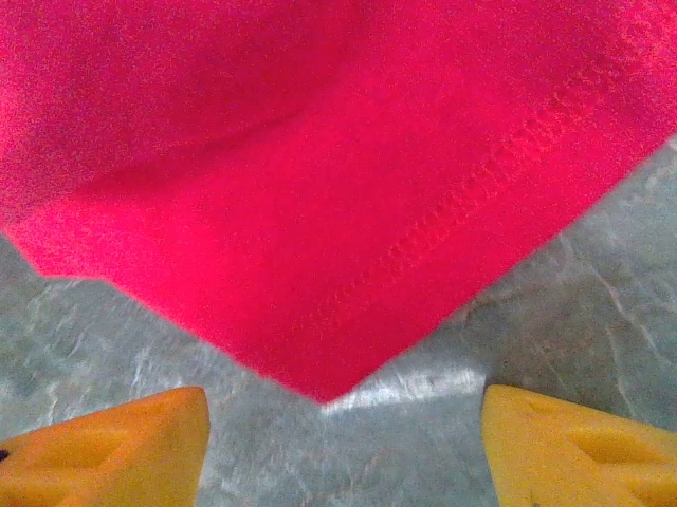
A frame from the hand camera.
> vertical offset, wrist-cam image, gripper line to the red cloth at 304,176
[inches] Return JSON. Positive means up.
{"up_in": 1.9}
> What's the sideways correction so the jaws line up with the red cloth at 304,176? [inches] Return JSON. Positive means right.
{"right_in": -0.3}
> how far ahead of the gripper tips is the red cloth at 304,176 along its axis
[inches] Return JSON.
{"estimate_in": 0.7}
